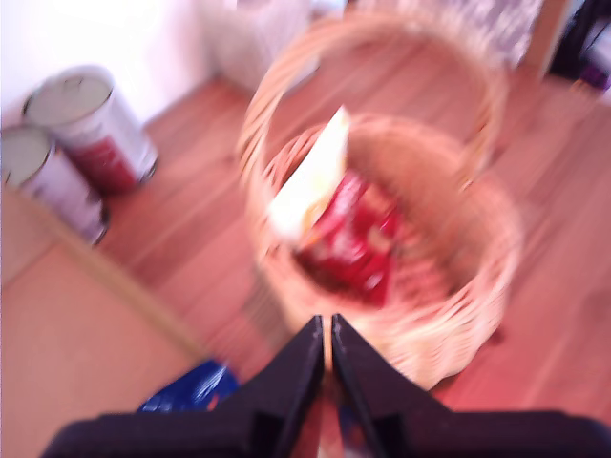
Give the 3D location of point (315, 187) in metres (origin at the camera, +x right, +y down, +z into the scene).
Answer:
(0.003, -0.038, 0.346)

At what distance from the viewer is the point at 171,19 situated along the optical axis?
1.879 ft

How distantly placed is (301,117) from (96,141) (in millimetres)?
250

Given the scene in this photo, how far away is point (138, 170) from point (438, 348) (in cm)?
42.7

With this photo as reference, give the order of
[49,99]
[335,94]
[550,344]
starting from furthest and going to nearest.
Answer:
[335,94]
[49,99]
[550,344]

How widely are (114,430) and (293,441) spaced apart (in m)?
0.038

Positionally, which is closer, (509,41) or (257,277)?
(257,277)

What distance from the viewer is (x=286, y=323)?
1.346 ft

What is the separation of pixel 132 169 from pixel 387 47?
0.401m

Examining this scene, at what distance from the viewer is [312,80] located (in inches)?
24.47

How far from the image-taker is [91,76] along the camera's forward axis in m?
0.493

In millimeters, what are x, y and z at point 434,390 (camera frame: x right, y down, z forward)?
(101, 129, 357)

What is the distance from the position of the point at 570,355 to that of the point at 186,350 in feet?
1.047

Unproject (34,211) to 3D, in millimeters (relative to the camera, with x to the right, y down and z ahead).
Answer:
(-267, -22, 419)

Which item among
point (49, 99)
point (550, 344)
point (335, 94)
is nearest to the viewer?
point (550, 344)

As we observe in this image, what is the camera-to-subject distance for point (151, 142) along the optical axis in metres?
0.596

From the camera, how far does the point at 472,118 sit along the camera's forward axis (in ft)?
1.738

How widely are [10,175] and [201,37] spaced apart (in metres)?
0.331

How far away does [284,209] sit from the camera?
328 mm

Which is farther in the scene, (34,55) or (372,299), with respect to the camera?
(34,55)

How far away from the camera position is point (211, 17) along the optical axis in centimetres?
56.5

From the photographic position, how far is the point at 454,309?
0.272 m
